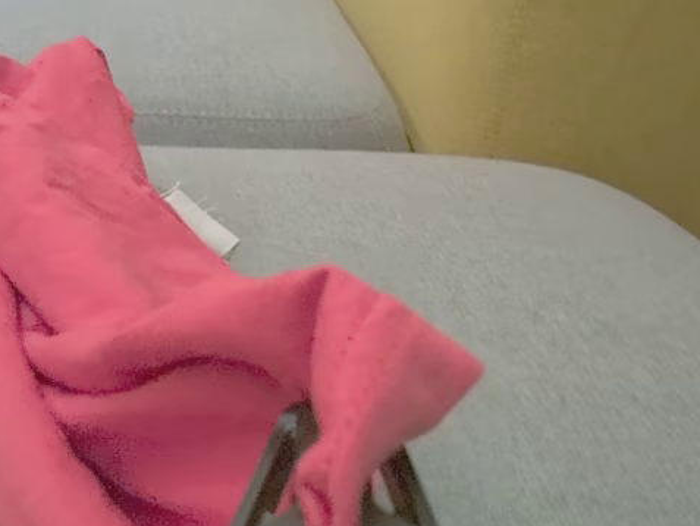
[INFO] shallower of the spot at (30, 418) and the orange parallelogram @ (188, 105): not in this picture
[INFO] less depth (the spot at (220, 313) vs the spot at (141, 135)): the spot at (220, 313)
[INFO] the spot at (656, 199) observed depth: 59.3 centimeters
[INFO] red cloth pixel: (16, 262)
